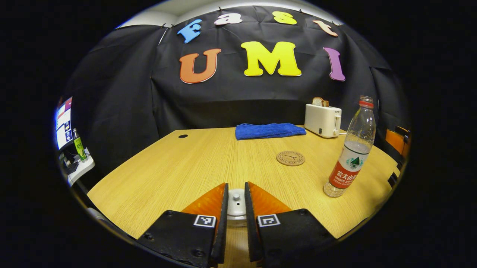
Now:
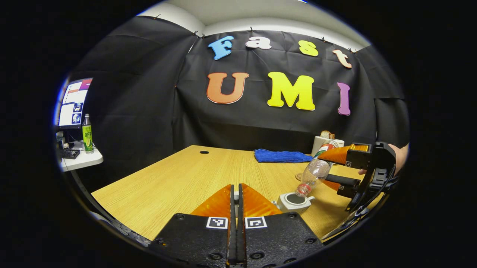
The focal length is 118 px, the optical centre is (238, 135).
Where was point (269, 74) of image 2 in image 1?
[243, 45]
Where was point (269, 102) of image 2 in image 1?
[246, 73]
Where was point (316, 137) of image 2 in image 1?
[307, 106]
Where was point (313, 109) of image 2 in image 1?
[299, 75]
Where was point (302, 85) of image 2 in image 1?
[282, 51]
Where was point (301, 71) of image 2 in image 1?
[279, 38]
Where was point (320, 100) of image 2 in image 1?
[306, 65]
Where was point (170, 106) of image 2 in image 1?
[149, 97]
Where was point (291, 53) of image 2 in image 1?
[266, 23]
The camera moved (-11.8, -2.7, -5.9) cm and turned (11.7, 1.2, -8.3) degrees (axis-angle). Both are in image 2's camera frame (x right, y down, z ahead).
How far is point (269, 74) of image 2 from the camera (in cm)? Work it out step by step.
In image 1: (243, 45)
Lens distortion: too large to triangulate
Depth by eye ≈ 70.3 cm
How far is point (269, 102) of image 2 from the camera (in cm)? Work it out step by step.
In image 1: (246, 73)
Lens distortion: too large to triangulate
Depth by eye ≈ 71.9 cm
